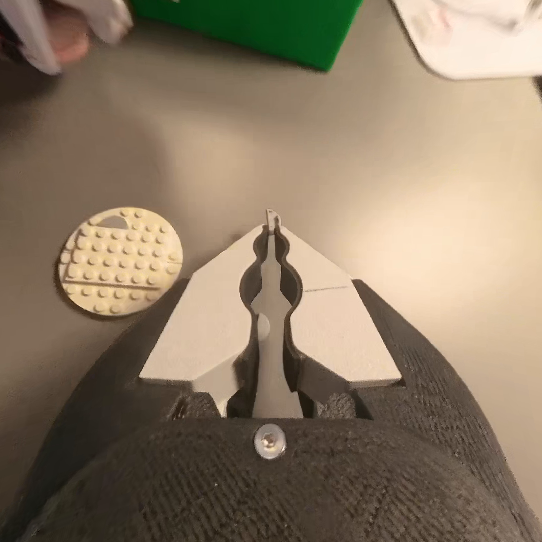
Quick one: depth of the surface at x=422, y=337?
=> Around 76 millimeters.
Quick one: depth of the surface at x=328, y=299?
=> Around 88 millimeters.
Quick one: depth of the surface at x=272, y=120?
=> Around 196 millimeters.
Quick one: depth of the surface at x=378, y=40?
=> Around 233 millimeters.
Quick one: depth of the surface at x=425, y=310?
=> Around 177 millimeters.
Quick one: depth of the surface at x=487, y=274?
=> Around 190 millimeters.
